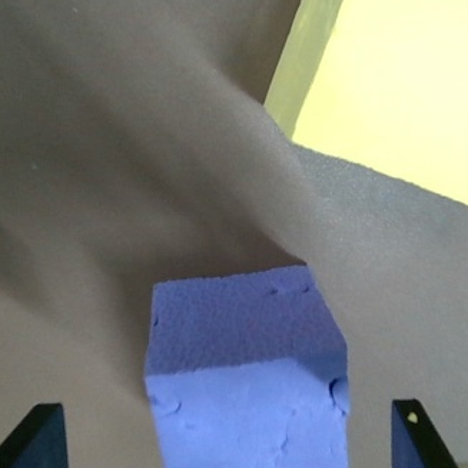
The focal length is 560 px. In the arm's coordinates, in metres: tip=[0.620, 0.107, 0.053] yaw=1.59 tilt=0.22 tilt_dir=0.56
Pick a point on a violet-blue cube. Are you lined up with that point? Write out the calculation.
Violet-blue cube: at (251, 398)
Where the gripper would land: (230, 408)
Error right in the picture ≈ 0.006 m
Error up in the picture ≈ 0.004 m
Picture right, in the arm's axes = (cos(yaw), sin(yaw)) = (cos(1.59), sin(1.59)) = (-0.019, 1.000)
Picture up, in the arm's axes = (-sin(yaw), cos(yaw)) = (-1.000, -0.019)
Move = error right × picture right + error up × picture up = 0.006 × (-0.019, 1.000) + 0.004 × (-1.000, -0.019) = (-0.004, 0.006) m
Target = tip + move = (0.620, 0.107) + (-0.004, 0.006) = (0.616, 0.113) m
Distance to move = √((-0.004)² + 0.006²) = 0.007 m
Lined up (within 0.02 m)? 0.007 < 0.02, so yes
